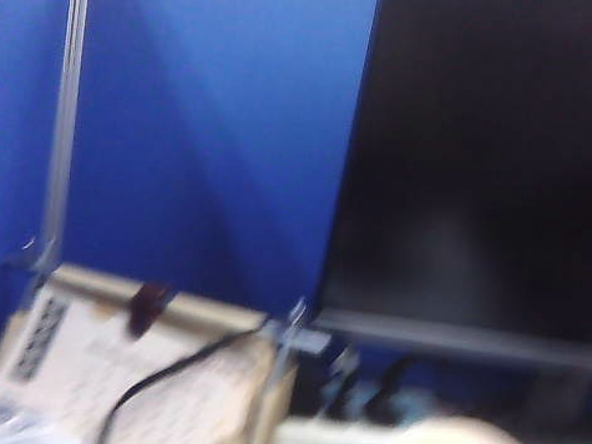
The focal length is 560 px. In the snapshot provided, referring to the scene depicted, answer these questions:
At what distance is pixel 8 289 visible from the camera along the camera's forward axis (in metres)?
0.449

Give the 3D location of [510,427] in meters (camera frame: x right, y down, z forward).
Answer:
(0.231, 0.222, 0.596)

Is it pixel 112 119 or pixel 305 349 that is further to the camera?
pixel 112 119

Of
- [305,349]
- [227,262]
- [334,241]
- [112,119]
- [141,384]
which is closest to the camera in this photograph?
[141,384]

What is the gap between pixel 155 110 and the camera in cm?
53.0

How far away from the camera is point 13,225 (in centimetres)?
44.2

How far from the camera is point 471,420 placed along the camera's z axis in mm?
600

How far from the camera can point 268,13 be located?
1.691 ft

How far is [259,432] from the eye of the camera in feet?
1.261

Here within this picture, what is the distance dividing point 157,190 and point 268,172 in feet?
0.348

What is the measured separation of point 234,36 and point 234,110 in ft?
0.213

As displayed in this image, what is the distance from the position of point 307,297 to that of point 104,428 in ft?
0.839

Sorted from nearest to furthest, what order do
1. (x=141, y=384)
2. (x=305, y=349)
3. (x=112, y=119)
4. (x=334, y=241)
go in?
(x=141, y=384) < (x=305, y=349) < (x=334, y=241) < (x=112, y=119)

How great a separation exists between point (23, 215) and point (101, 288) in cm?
10.1

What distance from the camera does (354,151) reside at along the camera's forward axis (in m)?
0.420

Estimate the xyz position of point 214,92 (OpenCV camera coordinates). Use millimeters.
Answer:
(-74, -119, 530)

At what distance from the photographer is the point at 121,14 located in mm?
506

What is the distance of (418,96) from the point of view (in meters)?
0.412

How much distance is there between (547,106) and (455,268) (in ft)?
0.469

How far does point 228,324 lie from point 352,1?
1.031ft

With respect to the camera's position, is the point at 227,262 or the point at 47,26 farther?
the point at 227,262

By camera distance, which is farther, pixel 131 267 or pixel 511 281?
pixel 131 267

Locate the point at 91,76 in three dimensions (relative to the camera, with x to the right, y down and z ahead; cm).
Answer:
(-18.0, -12.8, 51.8)
